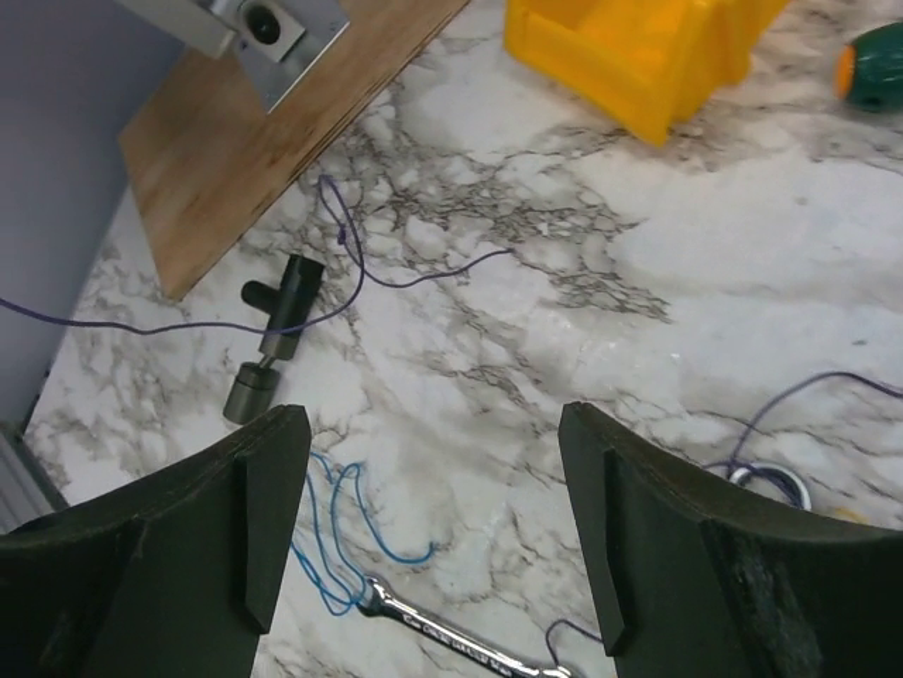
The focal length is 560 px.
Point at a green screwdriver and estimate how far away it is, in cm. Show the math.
Pixel: (869, 64)
Edges: (869, 31), (869, 110)
Size in the image = 110 − 31 = 79 px
Physical size ≈ 3.2 cm
Distance from the camera = focal length × physical size / size in the image = 560 × 3.2 / 79 = 22.7 cm
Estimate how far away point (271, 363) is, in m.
0.402
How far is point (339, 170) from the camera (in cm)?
41.9
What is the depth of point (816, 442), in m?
0.243
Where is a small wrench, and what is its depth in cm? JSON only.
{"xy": [384, 603], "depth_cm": 33.4}
